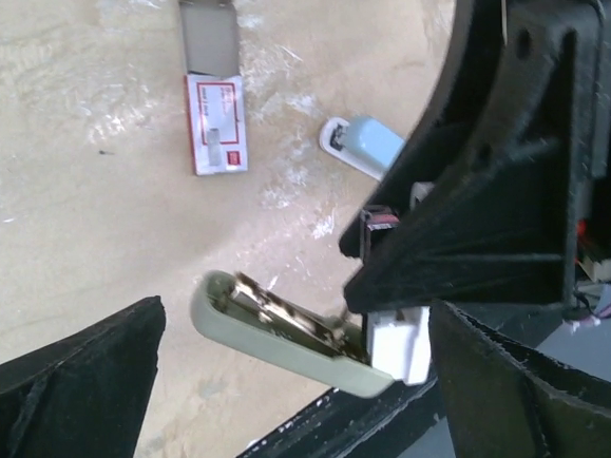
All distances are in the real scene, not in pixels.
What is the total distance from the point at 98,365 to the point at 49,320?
240mm

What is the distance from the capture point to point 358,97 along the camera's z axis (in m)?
0.383

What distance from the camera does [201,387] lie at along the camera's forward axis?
358mm

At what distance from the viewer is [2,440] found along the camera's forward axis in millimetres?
71

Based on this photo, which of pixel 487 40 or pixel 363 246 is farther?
pixel 363 246

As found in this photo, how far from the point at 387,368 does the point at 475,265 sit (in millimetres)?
74

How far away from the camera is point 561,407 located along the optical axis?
67 mm

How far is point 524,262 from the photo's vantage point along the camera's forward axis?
6.08 inches

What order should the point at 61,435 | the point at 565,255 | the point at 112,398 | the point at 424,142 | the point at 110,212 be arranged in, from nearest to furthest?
the point at 61,435
the point at 112,398
the point at 565,255
the point at 424,142
the point at 110,212

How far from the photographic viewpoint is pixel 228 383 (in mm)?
368

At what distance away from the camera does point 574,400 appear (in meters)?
0.069

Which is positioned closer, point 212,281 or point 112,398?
point 112,398

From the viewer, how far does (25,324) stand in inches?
11.77

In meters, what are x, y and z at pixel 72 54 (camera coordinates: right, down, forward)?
(-0.147, -0.110, 0.289)

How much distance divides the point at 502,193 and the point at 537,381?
0.077 m

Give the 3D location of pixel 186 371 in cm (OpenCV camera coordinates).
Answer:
(-9.2, 11.0, 35.1)

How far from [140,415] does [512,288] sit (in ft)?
0.425

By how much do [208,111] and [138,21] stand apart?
71 millimetres

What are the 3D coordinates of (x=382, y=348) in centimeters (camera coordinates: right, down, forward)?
(3.5, 5.4, 20.3)

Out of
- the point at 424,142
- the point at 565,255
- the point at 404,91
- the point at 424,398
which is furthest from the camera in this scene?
the point at 424,398

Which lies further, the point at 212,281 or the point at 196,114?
the point at 196,114

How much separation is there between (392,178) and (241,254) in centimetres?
19.4

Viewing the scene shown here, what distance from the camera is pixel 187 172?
33.0cm
